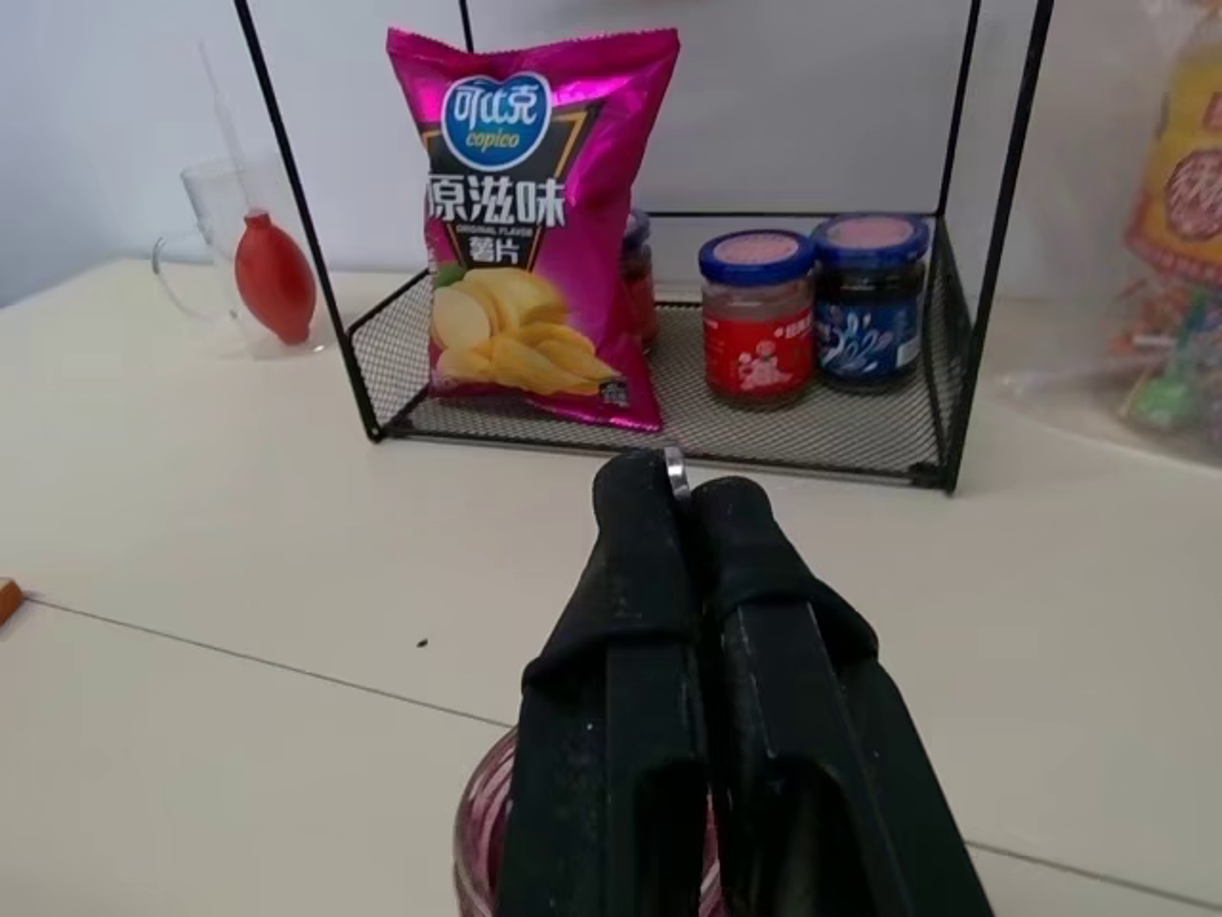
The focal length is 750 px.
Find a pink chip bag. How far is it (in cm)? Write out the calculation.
Pixel: (537, 132)
Opposite edges: (531, 401), (533, 47)
Apparent span = sqrt((533 - 531)^2 + (401 - 47)^2) = 354 px
Physical span: about 16.9 cm
Distance from the camera = focal length * physical span / apparent span = 750 * 16.9 / 354 = 35.8 cm
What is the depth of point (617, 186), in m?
0.353
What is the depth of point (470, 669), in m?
0.277
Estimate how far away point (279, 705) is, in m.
0.270
